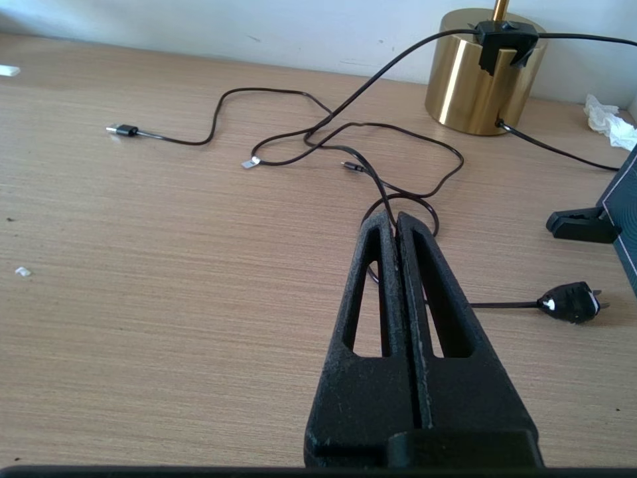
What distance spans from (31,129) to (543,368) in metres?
0.523

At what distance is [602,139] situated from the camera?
1.567ft

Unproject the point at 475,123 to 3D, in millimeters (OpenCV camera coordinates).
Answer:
(178, -131, 467)

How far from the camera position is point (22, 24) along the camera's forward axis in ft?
1.948

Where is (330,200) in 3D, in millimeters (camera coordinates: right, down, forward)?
(12, -35, 398)

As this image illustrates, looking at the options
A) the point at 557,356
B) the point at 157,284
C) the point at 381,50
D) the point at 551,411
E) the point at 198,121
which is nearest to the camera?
the point at 551,411

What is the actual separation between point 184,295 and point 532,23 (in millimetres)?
430

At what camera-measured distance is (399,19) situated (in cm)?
50.9

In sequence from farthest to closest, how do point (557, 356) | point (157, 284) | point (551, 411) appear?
point (157, 284) → point (557, 356) → point (551, 411)

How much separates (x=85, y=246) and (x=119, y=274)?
4.3cm

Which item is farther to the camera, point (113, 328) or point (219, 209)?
point (219, 209)

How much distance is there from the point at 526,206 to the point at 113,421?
37.8cm

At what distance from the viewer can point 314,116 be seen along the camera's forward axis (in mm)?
497

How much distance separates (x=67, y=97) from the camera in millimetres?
505

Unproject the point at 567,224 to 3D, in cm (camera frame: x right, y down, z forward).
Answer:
(22.3, -1.3, 36.0)

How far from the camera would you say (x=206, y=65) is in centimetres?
56.9

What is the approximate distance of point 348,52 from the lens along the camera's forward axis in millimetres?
549

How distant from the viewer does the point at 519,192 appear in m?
0.414

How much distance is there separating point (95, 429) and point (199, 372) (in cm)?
6.3

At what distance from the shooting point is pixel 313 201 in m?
0.398

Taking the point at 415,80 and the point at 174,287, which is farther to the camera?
the point at 415,80

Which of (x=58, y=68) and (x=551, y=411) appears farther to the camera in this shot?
(x=58, y=68)

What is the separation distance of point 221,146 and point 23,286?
0.699ft
